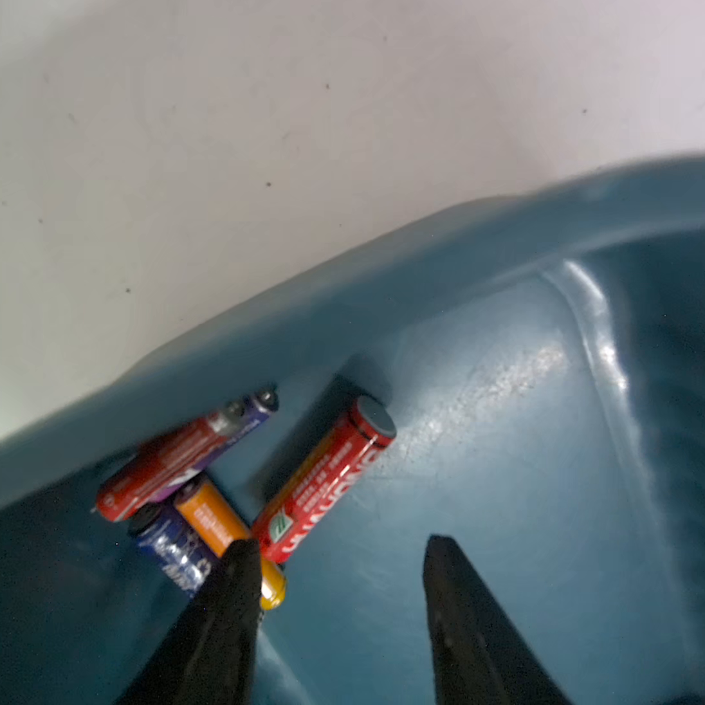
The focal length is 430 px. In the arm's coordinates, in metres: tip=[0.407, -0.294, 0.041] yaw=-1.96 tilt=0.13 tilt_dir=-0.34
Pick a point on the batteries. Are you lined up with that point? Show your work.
Batteries: at (321, 480)
Where the gripper would land: (348, 496)
Gap right in the image ≈ -0.006 m
Gap up in the image ≈ 0.005 m
Image right, in the arm's axes = (cos(yaw), sin(yaw)) = (cos(-1.96), sin(-1.96)) = (-0.379, -0.925)
Image up, in the arm's axes = (-sin(yaw), cos(yaw)) = (0.925, -0.379)
Move = gap right * image right + gap up * image up = -0.006 * (-0.379, -0.925) + 0.005 * (0.925, -0.379) = (0.007, 0.004) m
Target = tip + move = (0.407, -0.294) + (0.007, 0.004) = (0.414, -0.290) m
Distance to move = sqrt(0.007^2 + 0.004^2) = 0.008 m
Lined up (within 0.02 m)? 0.008 < 0.02, so yes
